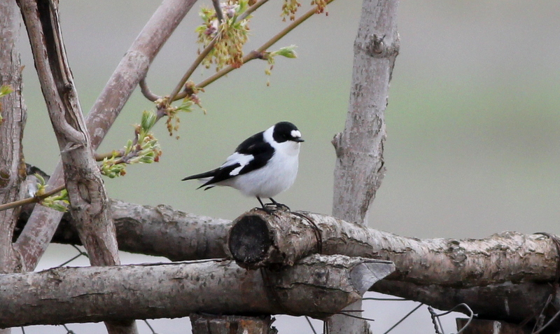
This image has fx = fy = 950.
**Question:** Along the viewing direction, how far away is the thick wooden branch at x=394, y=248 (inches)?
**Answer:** Around 33.2 inches.

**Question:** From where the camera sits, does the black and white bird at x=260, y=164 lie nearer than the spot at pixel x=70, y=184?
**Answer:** Nope.

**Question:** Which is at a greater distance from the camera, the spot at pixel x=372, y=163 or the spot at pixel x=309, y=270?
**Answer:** The spot at pixel x=372, y=163.

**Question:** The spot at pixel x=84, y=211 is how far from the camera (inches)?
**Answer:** Around 32.7 inches.

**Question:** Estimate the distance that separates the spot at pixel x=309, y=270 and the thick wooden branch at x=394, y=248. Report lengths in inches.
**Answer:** Around 5.2 inches.

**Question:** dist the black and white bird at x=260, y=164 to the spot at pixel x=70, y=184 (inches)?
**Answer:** Around 10.6 inches.

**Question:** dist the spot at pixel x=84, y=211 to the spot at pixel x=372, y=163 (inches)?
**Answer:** Around 12.1 inches.

